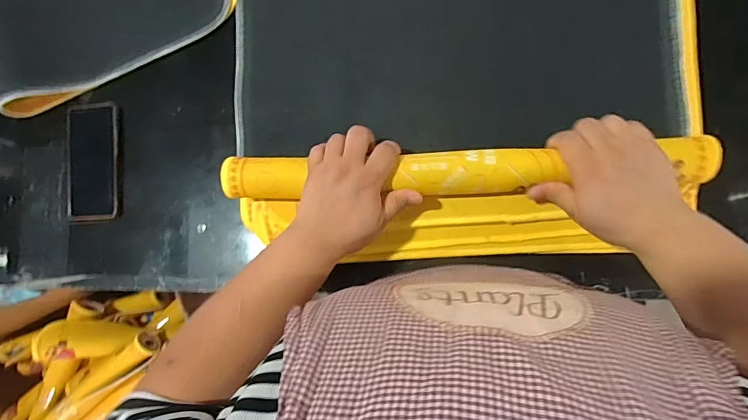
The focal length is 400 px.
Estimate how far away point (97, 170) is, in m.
0.561
